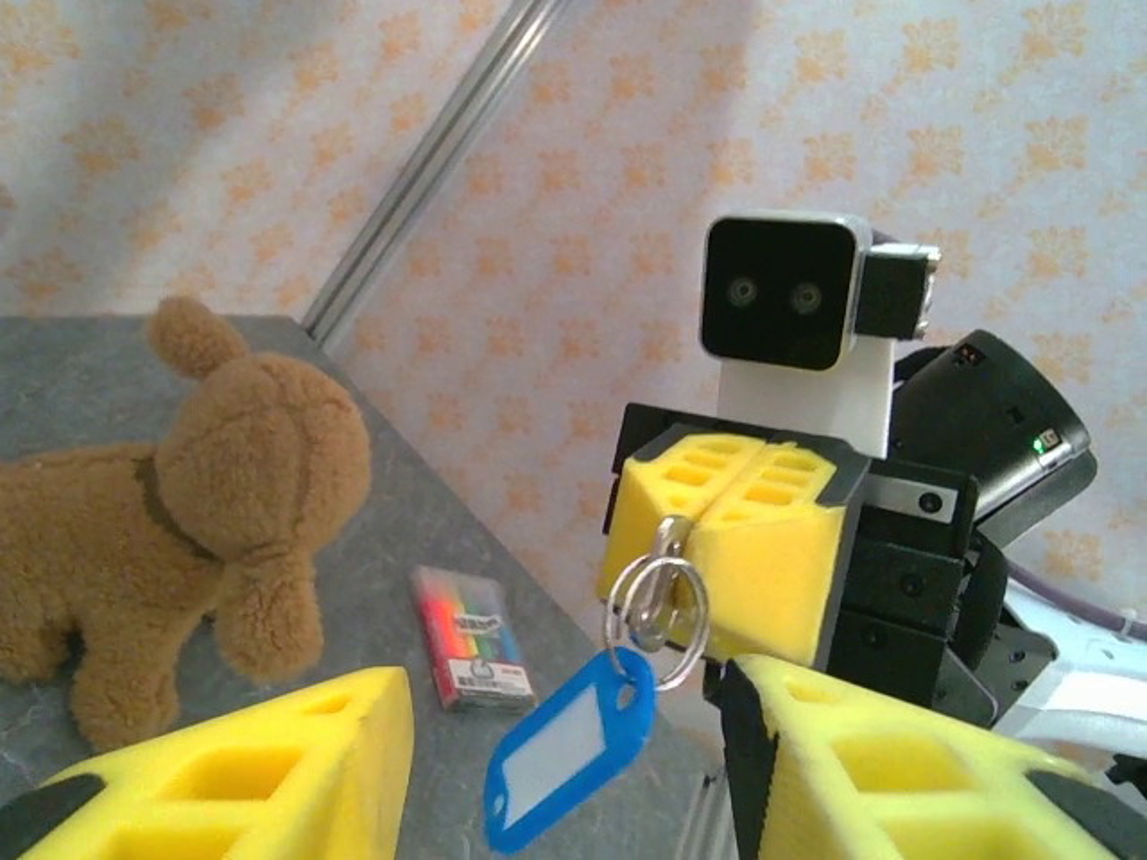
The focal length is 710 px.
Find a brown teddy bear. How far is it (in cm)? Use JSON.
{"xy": [180, 520], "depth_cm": 36.3}
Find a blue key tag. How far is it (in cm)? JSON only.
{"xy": [565, 744], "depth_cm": 11.2}
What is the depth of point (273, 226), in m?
0.732
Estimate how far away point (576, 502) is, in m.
0.831
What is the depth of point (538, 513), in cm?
85.0
